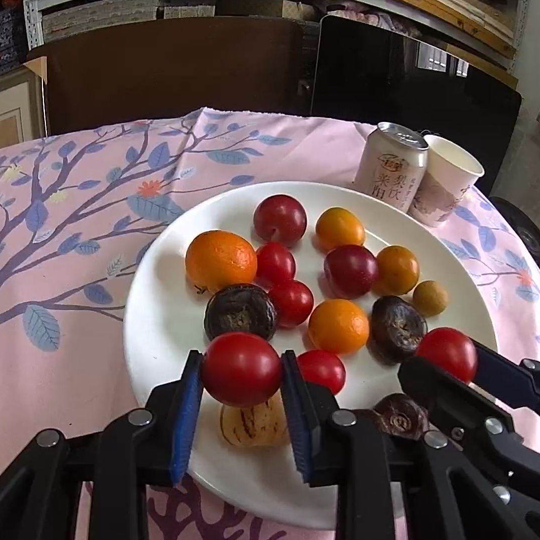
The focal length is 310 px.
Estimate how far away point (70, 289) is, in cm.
21.2
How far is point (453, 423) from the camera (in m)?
0.08
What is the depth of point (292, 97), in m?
0.86
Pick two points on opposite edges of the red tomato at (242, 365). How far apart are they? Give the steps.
Real size: about 2.8 cm
Edges: (234, 406), (249, 332)
Size in pixels = sqrt((249 - 234)^2 + (406 - 332)^2) = 76 px
